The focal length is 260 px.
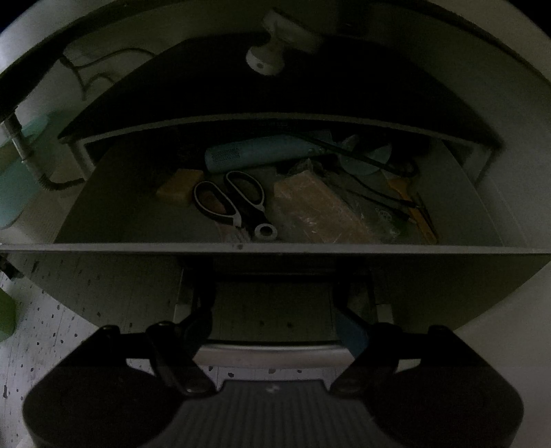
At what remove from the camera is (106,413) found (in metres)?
0.04

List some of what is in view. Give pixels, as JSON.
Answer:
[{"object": "yellow sponge", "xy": [181, 188]}, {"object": "drawer", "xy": [276, 247]}, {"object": "tan wrapped block", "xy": [317, 207]}]

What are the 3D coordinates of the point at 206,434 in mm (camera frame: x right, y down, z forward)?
(-15, 39, 41)

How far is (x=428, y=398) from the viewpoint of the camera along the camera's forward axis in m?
0.05

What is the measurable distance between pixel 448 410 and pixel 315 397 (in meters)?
0.03

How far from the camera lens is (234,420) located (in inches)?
1.82

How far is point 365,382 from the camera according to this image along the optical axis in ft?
0.19

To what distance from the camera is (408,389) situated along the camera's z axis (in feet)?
0.17

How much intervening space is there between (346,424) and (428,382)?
29 mm

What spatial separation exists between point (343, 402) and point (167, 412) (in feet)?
0.14

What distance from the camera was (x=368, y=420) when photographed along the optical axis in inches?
1.76

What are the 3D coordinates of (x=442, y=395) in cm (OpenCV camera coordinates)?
(4.2, 3.8, 4.8)

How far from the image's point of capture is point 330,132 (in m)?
0.28

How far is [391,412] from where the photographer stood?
0.151 ft
